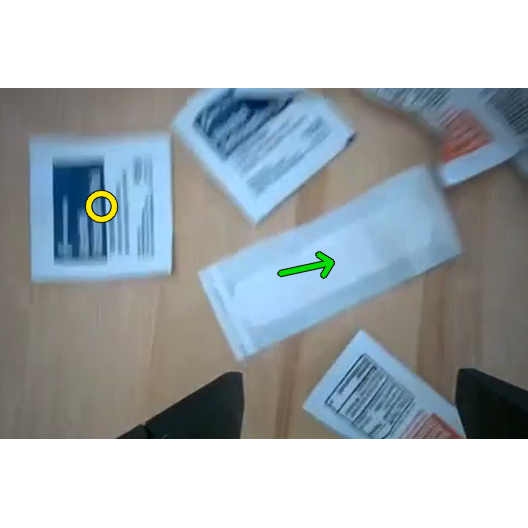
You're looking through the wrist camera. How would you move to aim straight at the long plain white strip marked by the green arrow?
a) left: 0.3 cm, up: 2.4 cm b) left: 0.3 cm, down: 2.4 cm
a)
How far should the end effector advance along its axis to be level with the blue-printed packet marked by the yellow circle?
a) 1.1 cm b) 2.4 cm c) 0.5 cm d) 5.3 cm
d)
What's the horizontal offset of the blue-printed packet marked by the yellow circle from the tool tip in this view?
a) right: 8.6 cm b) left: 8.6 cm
b)
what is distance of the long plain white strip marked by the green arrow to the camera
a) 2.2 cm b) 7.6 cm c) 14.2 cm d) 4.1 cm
c)
